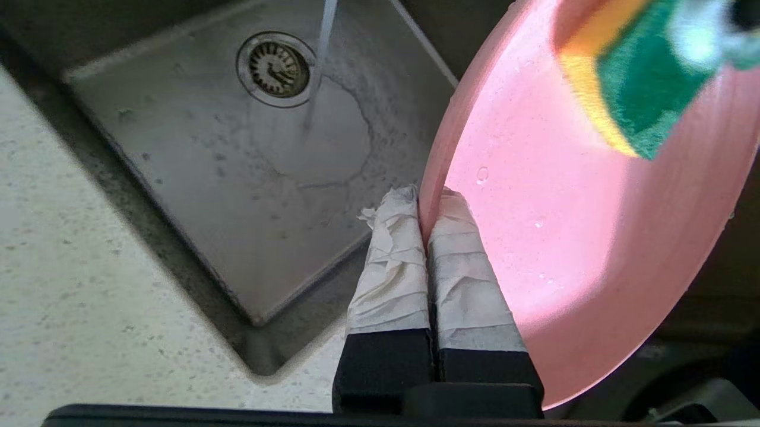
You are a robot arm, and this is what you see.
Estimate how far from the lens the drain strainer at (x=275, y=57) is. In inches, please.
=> Close to 22.4 in.
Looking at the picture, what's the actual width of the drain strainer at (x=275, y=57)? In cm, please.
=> I'd put it at 10.4 cm.
